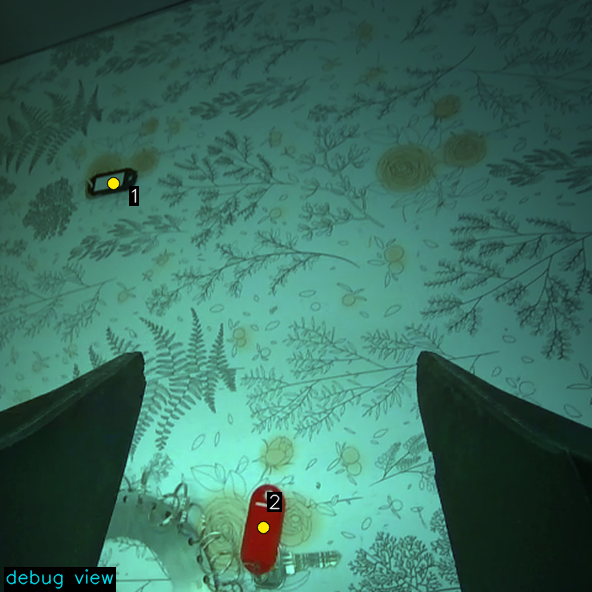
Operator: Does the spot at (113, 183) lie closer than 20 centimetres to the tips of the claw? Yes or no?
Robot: No
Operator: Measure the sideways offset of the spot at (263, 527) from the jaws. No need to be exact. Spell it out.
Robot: Left: one centimetre
